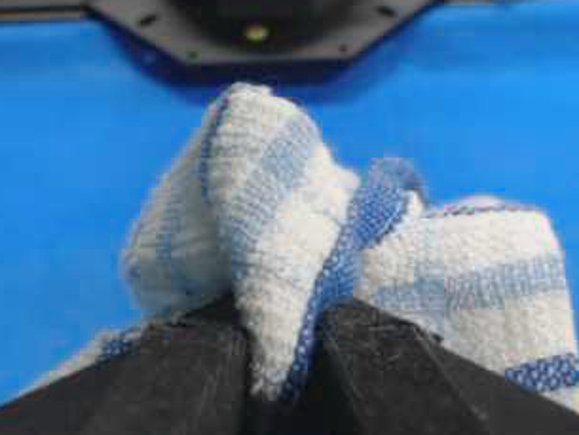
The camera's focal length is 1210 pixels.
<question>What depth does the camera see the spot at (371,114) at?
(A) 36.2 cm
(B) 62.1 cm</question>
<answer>B</answer>
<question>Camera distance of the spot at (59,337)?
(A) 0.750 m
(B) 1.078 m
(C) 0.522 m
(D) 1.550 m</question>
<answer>C</answer>
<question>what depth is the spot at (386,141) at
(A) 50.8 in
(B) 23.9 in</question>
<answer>B</answer>
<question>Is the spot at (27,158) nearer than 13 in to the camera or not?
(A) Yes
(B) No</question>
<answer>B</answer>
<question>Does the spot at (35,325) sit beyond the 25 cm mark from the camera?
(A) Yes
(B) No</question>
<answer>A</answer>
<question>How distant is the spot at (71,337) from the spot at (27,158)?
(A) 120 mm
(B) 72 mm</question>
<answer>A</answer>
